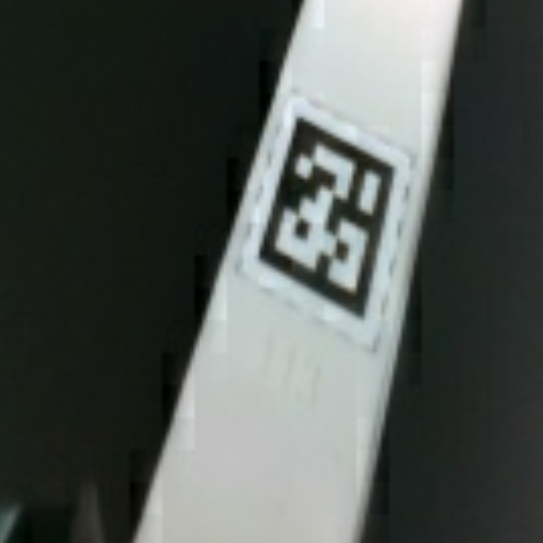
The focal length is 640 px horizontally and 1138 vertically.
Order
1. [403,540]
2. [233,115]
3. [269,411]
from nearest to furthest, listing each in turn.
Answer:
[269,411], [403,540], [233,115]

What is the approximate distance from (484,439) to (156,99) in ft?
0.30

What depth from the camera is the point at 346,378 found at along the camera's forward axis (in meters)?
0.11

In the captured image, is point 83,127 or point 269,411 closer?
point 269,411

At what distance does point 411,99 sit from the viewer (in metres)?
0.12

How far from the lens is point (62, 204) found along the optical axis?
0.511 feet

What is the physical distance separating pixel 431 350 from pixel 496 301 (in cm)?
1.7

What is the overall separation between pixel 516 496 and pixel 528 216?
0.04 metres

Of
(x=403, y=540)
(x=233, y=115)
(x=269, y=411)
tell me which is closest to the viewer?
(x=269, y=411)

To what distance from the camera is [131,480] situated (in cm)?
13.4

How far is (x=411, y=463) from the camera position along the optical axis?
0.430ft

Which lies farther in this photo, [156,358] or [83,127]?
[83,127]

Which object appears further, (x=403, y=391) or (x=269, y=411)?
(x=403, y=391)

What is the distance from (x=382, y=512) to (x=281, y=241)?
3.9 centimetres

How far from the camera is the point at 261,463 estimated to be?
0.337 ft

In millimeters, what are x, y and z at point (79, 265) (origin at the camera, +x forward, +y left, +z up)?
(150, 43, 1)

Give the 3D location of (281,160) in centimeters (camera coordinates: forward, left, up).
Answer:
(12.1, -0.2, 1.2)

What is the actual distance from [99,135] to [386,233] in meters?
0.08

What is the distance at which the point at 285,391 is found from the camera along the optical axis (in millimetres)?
106

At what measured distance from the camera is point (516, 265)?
0.473 feet

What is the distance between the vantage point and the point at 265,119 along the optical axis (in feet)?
0.53

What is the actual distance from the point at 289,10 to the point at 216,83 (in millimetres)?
24

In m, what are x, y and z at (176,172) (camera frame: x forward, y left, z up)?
(0.157, 0.023, 0.014)
